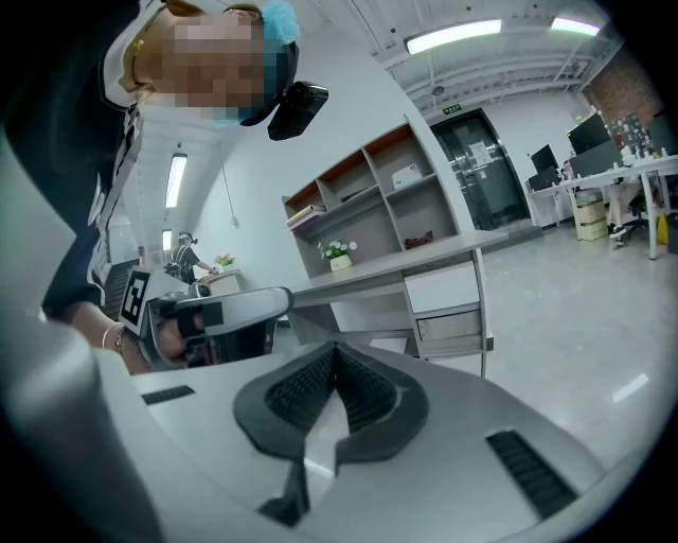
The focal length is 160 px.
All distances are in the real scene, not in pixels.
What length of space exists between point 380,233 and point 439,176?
41.1 cm

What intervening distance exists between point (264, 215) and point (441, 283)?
1424mm

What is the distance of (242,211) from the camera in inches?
59.34

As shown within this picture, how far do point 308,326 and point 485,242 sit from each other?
908 millimetres

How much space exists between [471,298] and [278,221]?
1.33 metres

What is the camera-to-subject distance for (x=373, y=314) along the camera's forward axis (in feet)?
3.32

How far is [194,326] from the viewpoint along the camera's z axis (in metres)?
0.10

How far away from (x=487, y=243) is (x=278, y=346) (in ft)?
4.72

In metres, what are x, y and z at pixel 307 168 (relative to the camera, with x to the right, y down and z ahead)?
(-0.218, -0.677, 0.992)

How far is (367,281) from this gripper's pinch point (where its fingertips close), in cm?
43.1

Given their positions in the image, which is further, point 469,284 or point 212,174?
point 212,174

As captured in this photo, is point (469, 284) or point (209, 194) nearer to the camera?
point (469, 284)

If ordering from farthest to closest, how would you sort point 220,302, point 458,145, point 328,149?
point 458,145 → point 328,149 → point 220,302

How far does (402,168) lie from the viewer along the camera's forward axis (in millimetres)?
719

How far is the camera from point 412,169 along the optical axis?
2.066 ft

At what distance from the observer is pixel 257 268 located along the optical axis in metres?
1.56

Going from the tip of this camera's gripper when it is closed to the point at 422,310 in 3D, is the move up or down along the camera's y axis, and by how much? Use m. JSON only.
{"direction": "down", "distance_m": 0.083}

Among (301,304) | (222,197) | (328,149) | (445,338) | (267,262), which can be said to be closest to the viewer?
(445,338)

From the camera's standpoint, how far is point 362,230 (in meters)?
0.92

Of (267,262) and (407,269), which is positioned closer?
(407,269)

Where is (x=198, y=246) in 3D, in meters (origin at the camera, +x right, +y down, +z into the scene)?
(-2.903, -0.408, 2.662)

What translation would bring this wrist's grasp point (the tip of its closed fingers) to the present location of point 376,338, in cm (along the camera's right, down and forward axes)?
(21.6, 35.6, 73.9)

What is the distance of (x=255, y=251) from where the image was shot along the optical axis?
4.982 feet

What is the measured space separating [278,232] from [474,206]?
135.02 inches

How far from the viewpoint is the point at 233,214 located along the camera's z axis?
1.62 metres

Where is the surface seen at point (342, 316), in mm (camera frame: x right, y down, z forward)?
(23, 367, 1141)

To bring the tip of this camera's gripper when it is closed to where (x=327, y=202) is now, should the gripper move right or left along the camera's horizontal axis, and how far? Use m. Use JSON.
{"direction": "left", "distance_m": 0.059}
